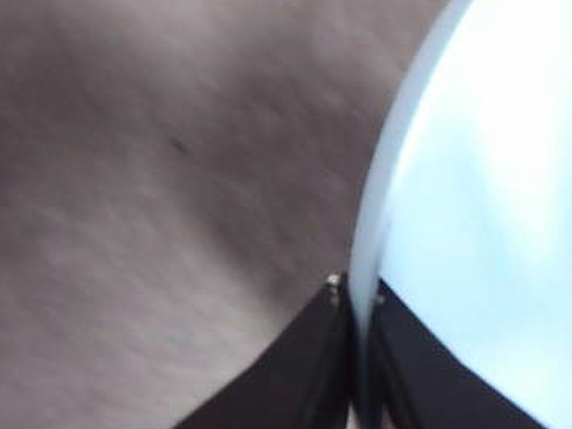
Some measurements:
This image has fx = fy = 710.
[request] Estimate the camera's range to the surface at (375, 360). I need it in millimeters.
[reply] Around 105 millimeters.
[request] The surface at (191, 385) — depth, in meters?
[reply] That's 0.252 meters.
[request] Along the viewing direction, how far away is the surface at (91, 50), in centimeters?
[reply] Depth: 26.8 centimeters.
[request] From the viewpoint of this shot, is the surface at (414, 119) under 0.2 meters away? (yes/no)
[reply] Yes
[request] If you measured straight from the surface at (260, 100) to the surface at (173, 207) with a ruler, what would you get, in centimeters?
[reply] Close to 5.3 centimeters.
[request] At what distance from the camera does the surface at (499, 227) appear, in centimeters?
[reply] I'd estimate 15.9 centimeters.
